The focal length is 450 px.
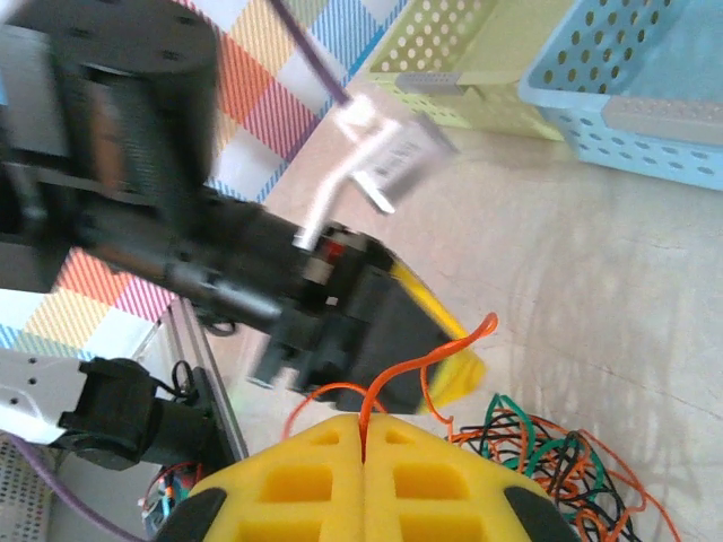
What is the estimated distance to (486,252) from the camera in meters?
0.34

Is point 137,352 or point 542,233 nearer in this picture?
point 542,233

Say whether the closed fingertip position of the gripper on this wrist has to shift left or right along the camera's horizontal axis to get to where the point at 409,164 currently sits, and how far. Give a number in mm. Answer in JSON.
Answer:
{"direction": "right", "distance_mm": 20}

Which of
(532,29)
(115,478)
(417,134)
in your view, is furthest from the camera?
(115,478)

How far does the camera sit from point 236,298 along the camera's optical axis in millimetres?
196

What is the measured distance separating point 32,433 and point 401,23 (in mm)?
494

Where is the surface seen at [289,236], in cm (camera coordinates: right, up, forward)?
(-3.1, 1.7, 20.6)

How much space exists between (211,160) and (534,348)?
0.724 feet

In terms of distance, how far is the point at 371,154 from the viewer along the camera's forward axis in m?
0.18

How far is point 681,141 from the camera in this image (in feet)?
0.72

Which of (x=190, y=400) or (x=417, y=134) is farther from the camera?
(x=190, y=400)

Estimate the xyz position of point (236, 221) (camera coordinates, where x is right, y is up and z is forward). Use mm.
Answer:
(-55, 23, 202)

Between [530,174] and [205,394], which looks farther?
[205,394]

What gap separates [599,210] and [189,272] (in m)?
0.26

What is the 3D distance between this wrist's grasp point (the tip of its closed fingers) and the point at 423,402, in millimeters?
100

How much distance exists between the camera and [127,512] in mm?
522

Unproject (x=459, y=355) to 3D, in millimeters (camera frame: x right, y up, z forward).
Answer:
(43, -34, 185)

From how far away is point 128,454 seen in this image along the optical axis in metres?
0.40

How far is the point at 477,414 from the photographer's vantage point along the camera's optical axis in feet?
0.94

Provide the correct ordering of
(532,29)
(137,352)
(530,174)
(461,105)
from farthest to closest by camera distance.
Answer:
1. (137,352)
2. (532,29)
3. (461,105)
4. (530,174)

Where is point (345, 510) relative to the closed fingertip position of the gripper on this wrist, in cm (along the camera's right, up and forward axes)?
(-0.3, 0.4, -3.4)

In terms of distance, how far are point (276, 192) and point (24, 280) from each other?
0.48 metres

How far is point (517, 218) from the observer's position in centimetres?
33.6

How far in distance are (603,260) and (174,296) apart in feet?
2.13

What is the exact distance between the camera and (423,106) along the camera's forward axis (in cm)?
43.0

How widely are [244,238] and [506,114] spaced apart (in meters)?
0.24

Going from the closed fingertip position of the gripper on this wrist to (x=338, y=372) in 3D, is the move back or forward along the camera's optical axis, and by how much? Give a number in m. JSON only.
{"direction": "forward", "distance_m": 0.097}
